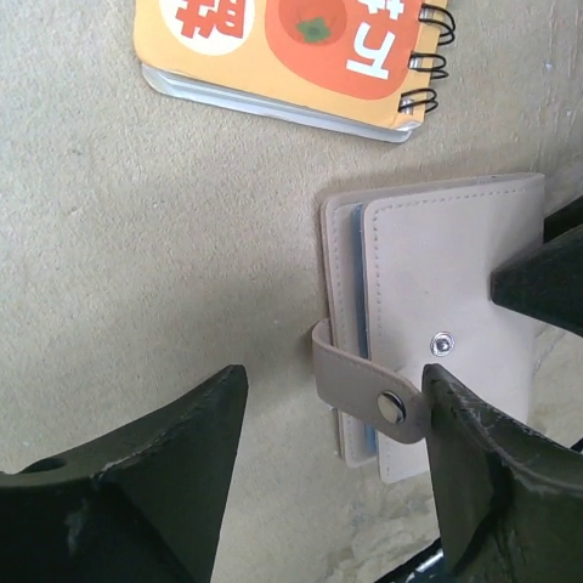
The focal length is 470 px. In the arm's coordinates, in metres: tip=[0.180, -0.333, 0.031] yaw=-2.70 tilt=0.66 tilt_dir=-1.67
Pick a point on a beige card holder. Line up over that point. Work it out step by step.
Beige card holder: pixel (432, 239)
Spot straight below the gripper: (333, 375)
Error right in the image ≈ 0.034 m
Error up in the image ≈ 0.041 m
Image right, in the arm's axes = (cos(yaw), sin(yaw)) = (cos(-2.70), sin(-2.70)) = (-0.904, -0.427)
Image up, in the arm's axes = (-sin(yaw), cos(yaw)) = (0.427, -0.904)
Move = error right * image right + error up * image up = 0.034 * (-0.904, -0.427) + 0.041 * (0.427, -0.904) = (-0.013, -0.052) m
New position = tip + move = (0.180, -0.333) + (-0.013, -0.052) = (0.167, -0.385) m
Length of the move = sqrt((-0.013)^2 + (-0.052)^2) = 0.054 m
Lined up before the move (within 0.02 m)? 0.054 >= 0.02, so no
